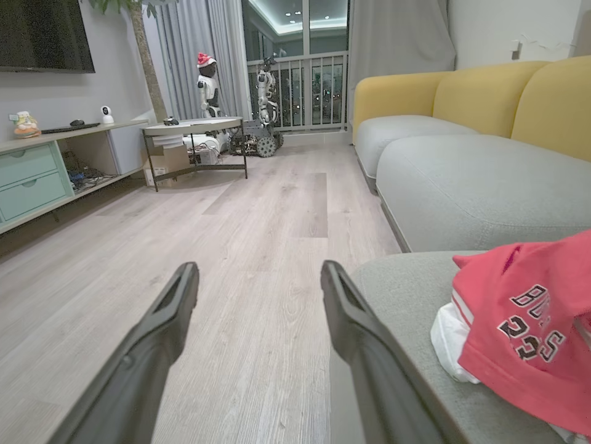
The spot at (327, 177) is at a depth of 2341 mm.
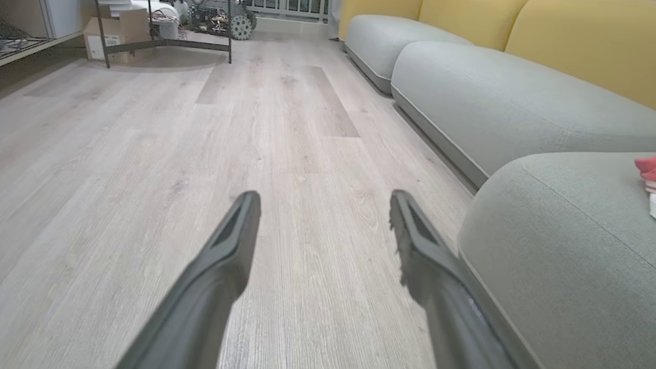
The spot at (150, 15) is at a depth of 2276 mm.
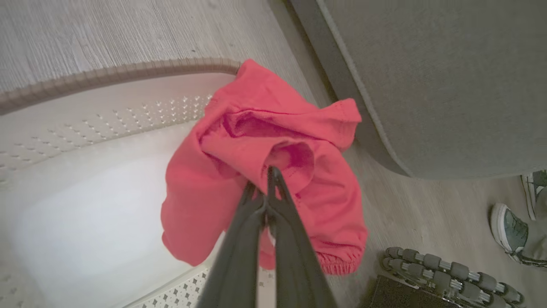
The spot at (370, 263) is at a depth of 417 mm.
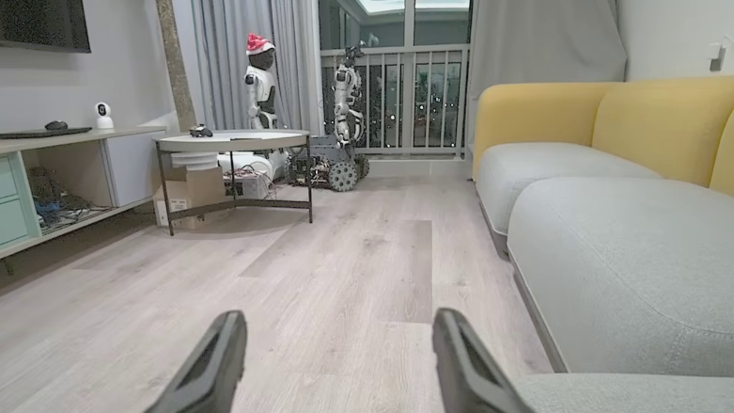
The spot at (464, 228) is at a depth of 2306 mm.
